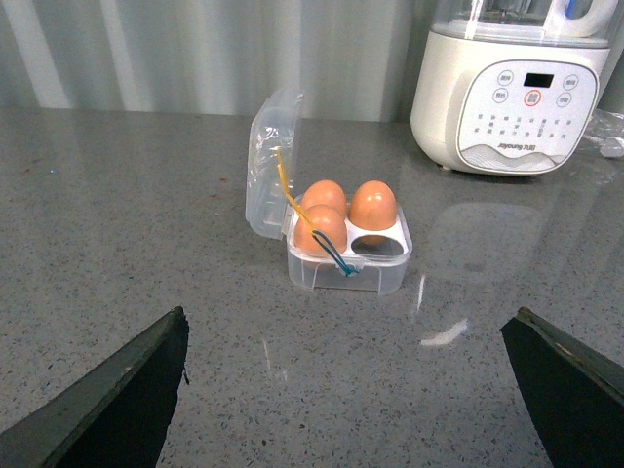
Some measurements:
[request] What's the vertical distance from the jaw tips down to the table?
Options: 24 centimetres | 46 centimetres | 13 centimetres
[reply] 13 centimetres
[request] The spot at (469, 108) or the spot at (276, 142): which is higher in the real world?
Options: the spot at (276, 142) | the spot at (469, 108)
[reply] the spot at (276, 142)
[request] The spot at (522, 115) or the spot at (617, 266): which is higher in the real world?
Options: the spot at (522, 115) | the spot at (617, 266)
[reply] the spot at (522, 115)
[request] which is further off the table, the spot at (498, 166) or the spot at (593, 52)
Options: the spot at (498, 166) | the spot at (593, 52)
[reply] the spot at (593, 52)
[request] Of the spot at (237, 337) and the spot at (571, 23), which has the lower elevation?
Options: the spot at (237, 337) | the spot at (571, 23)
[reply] the spot at (237, 337)
